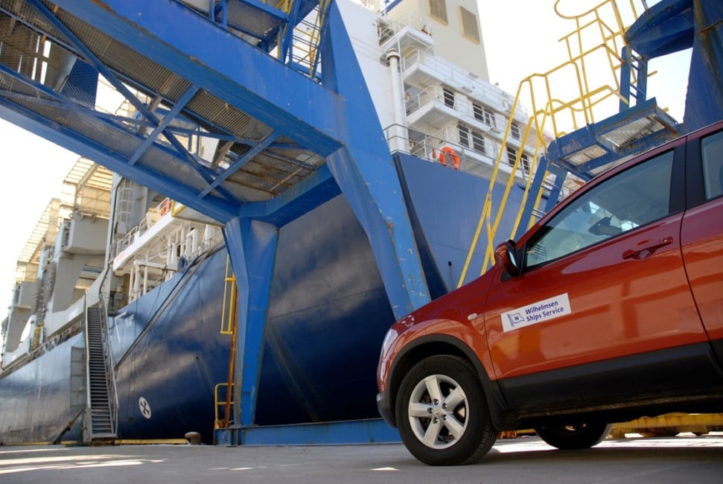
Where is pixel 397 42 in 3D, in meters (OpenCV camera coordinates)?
(1.10, -6.13, 17.30)

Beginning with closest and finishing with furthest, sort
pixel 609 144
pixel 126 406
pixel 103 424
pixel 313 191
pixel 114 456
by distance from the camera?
pixel 114 456
pixel 609 144
pixel 313 191
pixel 103 424
pixel 126 406

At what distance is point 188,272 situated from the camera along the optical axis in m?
13.8

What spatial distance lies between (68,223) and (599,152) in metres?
26.4

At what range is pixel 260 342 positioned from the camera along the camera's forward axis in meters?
10.3

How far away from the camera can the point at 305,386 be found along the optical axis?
415 inches

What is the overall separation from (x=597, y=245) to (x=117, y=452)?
25.5ft

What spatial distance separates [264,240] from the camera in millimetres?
10547

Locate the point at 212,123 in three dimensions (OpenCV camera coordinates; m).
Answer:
(-2.26, -1.79, 8.56)

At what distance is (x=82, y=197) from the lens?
28203mm

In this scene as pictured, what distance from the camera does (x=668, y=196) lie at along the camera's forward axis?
2857 millimetres

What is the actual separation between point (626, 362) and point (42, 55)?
323 inches

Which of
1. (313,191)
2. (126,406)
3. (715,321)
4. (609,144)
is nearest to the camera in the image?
(715,321)

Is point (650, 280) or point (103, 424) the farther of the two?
point (103, 424)

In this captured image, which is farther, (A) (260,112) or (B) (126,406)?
(B) (126,406)

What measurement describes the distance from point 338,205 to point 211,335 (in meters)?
4.87

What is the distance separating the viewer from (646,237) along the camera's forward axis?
2.78 m

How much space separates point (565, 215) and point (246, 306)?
7.67 m

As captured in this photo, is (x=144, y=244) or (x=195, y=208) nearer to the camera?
(x=195, y=208)

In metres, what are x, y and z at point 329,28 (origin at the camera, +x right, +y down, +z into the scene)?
(-0.48, -3.20, 8.45)

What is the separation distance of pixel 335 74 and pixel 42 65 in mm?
4120

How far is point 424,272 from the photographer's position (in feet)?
29.5

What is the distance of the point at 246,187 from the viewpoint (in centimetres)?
1026
